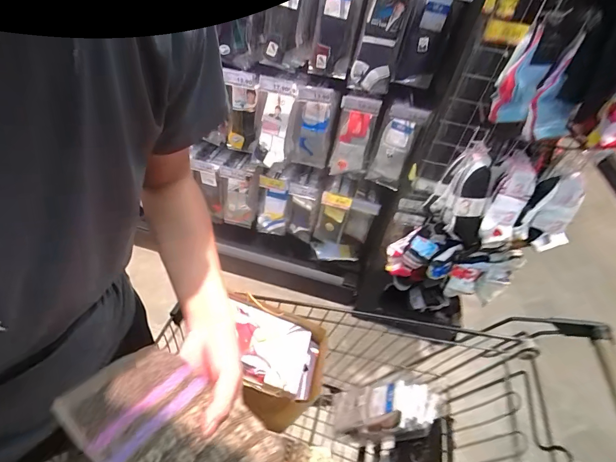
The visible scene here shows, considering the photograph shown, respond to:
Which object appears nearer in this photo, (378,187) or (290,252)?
(378,187)

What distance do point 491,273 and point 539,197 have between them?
0.310 m

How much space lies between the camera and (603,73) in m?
0.737

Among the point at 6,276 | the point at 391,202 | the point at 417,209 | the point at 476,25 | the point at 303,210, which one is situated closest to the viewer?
the point at 6,276

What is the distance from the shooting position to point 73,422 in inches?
12.50

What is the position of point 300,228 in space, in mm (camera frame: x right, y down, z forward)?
(-33, -11, 1453)

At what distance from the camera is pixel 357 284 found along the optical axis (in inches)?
61.27

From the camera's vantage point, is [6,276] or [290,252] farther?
[290,252]

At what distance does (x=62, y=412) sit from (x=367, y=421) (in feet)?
2.081

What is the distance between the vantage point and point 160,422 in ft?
1.162

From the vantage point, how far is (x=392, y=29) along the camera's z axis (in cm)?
90.5

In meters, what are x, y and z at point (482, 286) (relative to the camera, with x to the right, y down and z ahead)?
(0.567, 0.181, 1.223)

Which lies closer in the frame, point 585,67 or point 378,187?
point 585,67

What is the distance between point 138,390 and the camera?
14.40 inches

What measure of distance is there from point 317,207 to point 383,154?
308 mm

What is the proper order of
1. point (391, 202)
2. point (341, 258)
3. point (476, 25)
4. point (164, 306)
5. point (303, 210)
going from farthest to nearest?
1. point (341, 258)
2. point (303, 210)
3. point (391, 202)
4. point (476, 25)
5. point (164, 306)

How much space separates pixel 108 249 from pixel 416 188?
93.6 centimetres

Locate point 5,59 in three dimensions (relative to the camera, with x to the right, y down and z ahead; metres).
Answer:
(-0.158, -0.090, 0.175)

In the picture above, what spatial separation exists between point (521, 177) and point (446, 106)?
267 mm

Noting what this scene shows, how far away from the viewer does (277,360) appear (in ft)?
2.295

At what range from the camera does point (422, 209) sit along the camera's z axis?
112.3cm

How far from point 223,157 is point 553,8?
1069mm

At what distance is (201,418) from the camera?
37.2cm
